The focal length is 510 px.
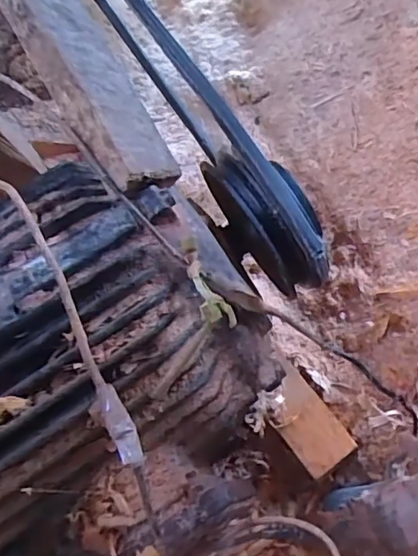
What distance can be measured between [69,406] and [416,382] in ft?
1.081

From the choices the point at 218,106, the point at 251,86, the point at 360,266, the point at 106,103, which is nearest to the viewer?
the point at 106,103

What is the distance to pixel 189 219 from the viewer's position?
380mm

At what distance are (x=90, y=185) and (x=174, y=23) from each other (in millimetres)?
491

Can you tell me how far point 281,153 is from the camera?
2.115 ft

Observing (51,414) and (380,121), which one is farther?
(380,121)

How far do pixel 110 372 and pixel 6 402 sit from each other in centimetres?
9.0

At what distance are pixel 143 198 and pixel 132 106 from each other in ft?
0.238

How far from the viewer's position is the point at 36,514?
0.367 metres

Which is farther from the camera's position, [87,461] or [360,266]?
[360,266]

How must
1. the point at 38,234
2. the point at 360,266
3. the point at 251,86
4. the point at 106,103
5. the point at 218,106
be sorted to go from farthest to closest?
the point at 251,86 → the point at 360,266 → the point at 218,106 → the point at 106,103 → the point at 38,234

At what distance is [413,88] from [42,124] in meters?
0.442

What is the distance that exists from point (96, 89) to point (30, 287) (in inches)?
5.57

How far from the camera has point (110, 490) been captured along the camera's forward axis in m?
0.362

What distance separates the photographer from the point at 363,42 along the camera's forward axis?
613mm

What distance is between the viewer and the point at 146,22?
1.371ft

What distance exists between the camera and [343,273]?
1.900 ft

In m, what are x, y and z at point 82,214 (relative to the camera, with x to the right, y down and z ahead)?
(-0.088, -0.045, 0.368)

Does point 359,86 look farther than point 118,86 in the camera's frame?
Yes

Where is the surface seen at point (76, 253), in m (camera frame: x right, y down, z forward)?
(-0.087, -0.017, 0.351)

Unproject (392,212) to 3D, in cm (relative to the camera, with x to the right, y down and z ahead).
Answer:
(21.1, -7.6, 57.1)

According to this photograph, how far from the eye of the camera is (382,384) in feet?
1.692

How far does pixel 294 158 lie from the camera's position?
2.099 ft
